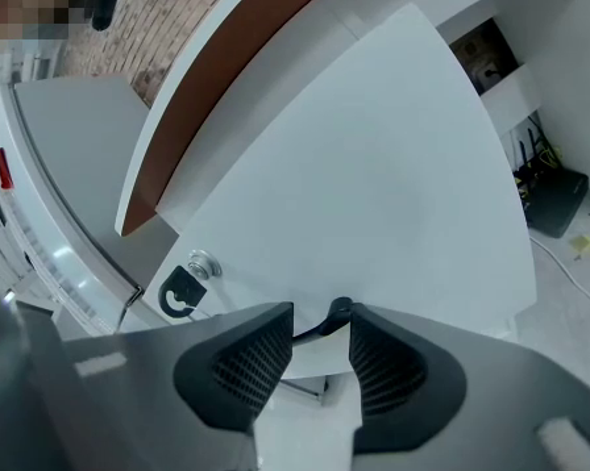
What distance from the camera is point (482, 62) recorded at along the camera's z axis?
0.32 meters

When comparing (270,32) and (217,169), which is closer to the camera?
(270,32)

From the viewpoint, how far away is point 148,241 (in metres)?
0.49

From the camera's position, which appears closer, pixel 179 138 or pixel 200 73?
pixel 200 73

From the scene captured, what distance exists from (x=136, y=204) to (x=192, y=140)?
0.10m

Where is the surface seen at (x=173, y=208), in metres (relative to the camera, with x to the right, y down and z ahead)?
(-0.159, -0.031, 0.244)

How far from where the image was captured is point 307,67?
0.12m

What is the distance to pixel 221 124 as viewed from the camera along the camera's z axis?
16.6cm

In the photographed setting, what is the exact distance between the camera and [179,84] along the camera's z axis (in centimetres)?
10.1

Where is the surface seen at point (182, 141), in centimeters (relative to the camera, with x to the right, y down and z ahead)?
(-11.1, -8.7, 17.1)

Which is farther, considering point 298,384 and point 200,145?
point 298,384

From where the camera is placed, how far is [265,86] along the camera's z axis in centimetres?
13.9

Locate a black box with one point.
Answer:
[556, 199]

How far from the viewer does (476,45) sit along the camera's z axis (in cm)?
29.2

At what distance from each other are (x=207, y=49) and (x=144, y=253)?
1.726 ft

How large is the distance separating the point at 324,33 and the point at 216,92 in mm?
100

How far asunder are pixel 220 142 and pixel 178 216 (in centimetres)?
12.6

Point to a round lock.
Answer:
(206,267)

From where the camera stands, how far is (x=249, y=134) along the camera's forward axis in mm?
168
